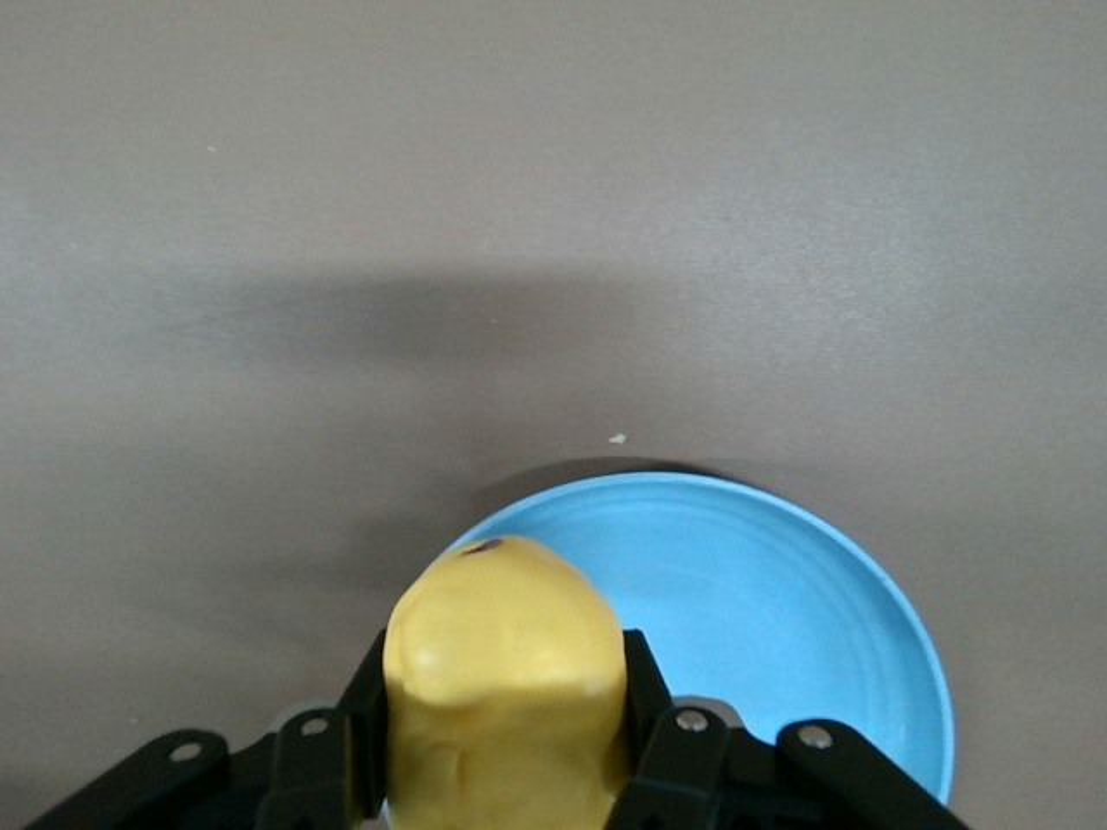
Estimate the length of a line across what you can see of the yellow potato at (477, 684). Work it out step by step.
Real size ~ 4.7 cm
Edges: (386, 686), (625, 681)
Apparent size = sqrt((625 - 386)**2 + (686 - 681)**2) = 239 px
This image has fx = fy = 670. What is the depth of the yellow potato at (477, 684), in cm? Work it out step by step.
Depth = focal length * real size / apparent size = 670 * 4.7 / 239 = 13.2 cm
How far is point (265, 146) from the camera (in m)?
0.23
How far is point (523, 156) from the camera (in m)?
0.23
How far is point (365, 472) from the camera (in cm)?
24.8
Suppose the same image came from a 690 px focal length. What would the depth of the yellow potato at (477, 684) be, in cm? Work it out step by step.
Depth = focal length * real size / apparent size = 690 * 4.7 / 239 = 13.6 cm
